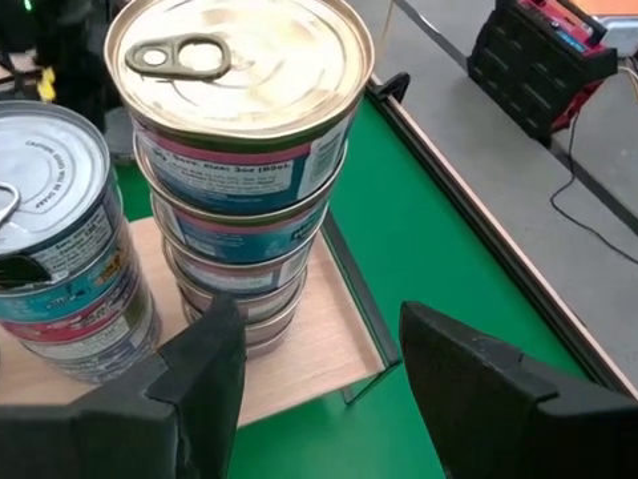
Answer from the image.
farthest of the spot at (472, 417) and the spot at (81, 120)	the spot at (81, 120)
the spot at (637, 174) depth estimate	82.0 inches
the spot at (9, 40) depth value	13.2 inches
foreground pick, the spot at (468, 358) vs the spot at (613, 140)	the spot at (468, 358)
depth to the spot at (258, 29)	5.8 inches
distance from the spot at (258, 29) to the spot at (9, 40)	12.4 inches
